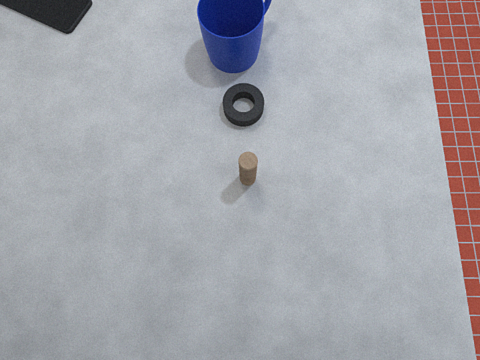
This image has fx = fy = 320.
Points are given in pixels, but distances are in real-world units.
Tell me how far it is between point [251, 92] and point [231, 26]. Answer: 4.8 inches.
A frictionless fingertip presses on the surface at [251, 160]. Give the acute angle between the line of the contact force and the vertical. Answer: 0 deg.
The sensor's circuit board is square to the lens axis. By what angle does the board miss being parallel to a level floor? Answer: 14 deg.
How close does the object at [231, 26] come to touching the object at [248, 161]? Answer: 5.8 inches.
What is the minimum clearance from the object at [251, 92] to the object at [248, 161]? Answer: 2.6 inches.
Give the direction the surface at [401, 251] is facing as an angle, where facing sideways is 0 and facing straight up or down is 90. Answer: 90 deg.
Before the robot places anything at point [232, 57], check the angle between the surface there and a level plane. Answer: 87 deg.
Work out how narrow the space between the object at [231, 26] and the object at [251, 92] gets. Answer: 1.0 inches.
